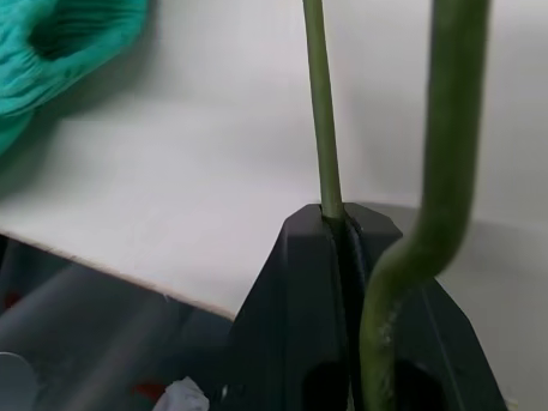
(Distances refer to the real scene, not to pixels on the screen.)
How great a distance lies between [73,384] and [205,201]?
0.768 feet

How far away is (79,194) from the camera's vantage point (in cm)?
13.0

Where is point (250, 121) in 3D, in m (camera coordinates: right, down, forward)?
(-0.006, -0.020, 0.114)

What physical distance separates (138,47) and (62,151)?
36mm

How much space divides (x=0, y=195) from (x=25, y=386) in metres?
0.20

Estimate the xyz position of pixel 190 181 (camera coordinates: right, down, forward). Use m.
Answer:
(-0.021, -0.006, 0.120)

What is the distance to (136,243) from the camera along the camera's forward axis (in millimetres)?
125

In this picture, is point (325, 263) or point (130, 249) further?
point (130, 249)

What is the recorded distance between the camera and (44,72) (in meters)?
0.11

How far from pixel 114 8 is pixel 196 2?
22mm

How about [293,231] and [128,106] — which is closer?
[293,231]

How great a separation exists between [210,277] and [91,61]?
62 mm

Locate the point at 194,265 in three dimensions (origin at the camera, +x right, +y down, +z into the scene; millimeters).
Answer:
(-20, 15, 119)

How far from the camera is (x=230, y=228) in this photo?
11.6 cm

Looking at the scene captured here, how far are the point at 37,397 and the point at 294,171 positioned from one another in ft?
0.85

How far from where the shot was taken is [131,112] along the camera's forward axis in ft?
0.41

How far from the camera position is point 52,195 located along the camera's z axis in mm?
133

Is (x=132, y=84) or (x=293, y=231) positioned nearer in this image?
(x=293, y=231)

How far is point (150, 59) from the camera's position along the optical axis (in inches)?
4.85

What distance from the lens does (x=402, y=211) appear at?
98 mm

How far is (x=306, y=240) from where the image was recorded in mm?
76
